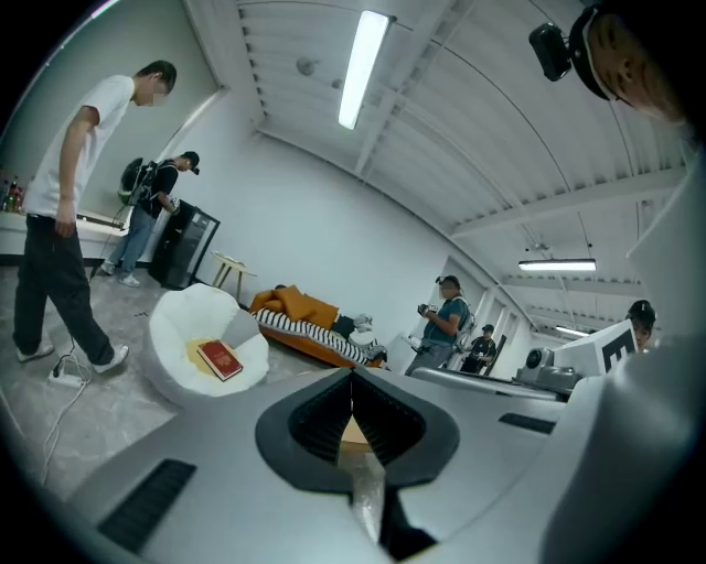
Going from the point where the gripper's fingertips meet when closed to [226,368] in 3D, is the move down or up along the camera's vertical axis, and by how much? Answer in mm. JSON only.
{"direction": "down", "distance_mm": 464}

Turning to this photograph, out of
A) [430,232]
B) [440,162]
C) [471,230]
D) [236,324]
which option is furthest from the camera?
[430,232]

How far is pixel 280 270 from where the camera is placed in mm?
2295

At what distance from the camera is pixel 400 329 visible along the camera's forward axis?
265.4 centimetres

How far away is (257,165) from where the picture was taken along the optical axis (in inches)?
83.48

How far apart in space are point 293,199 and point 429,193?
2051 mm

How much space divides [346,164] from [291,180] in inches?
34.95

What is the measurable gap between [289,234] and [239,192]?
110.3cm

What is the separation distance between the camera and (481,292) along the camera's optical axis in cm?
315.7

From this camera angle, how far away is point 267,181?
7.155 ft

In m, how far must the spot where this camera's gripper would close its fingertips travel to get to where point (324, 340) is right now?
1.87

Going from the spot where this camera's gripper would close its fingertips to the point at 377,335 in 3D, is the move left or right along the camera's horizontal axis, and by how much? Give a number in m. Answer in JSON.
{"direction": "right", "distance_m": 0.367}

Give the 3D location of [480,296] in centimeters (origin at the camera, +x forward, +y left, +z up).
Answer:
(315.7, -278.5, -31.2)

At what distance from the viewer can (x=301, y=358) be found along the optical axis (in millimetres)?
1853

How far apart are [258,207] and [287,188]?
1.717 feet

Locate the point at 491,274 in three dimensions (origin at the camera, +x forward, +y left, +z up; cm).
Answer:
(285.5, -282.1, 16.6)

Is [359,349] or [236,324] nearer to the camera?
[236,324]

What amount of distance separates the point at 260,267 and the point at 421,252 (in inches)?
101.24

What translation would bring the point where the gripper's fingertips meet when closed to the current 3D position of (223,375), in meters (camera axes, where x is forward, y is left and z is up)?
(0.626, 0.763, -0.480)

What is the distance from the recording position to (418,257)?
105.39 inches

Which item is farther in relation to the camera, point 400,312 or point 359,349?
point 400,312

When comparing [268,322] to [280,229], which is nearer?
[268,322]

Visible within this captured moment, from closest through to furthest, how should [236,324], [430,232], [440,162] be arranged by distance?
1. [236,324]
2. [440,162]
3. [430,232]

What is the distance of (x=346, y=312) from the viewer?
8.157 ft

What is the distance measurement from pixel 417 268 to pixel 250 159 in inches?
131.24

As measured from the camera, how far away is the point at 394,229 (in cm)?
258.9

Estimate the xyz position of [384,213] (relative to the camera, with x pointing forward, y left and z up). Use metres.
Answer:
(2.551, -0.485, 1.134)
